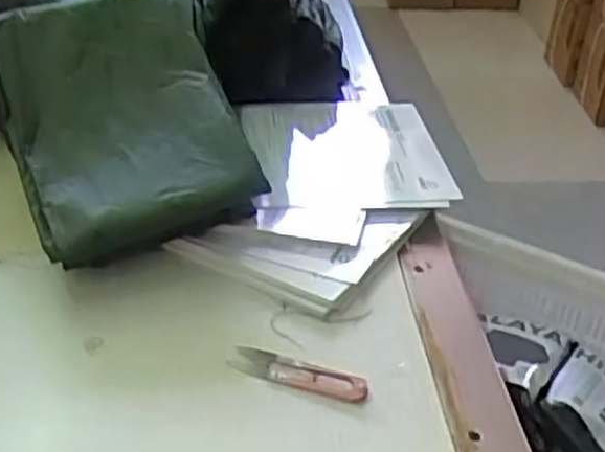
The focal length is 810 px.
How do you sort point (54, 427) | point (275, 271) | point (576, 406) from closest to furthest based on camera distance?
point (54, 427) < point (275, 271) < point (576, 406)

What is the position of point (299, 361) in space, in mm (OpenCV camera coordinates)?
(-2, 97, 580)

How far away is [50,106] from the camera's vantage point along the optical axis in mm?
701

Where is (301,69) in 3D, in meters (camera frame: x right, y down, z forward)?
(-0.001, -0.169, 0.876)

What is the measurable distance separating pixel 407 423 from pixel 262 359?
0.113m

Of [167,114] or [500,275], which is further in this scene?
[500,275]

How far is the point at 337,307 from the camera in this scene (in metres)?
0.629

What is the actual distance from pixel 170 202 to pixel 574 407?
94.8 cm

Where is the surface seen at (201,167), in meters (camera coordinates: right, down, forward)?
(-0.080, -0.046, 0.647)

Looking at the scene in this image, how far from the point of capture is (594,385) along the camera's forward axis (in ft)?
4.610

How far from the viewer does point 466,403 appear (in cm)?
56.2

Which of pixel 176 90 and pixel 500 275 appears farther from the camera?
pixel 500 275

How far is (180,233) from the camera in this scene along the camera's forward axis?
0.673m

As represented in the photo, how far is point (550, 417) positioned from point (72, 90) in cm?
97.5

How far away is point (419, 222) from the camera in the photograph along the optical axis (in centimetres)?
73.7

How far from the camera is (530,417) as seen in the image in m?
1.360

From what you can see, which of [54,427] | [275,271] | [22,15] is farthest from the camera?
[22,15]

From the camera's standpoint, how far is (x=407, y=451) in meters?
0.522

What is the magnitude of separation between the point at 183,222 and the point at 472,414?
26.7 cm

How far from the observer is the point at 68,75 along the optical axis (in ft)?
2.370

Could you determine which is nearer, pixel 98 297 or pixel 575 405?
pixel 98 297

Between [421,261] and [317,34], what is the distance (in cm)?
30.8

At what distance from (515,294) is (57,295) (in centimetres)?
107.2
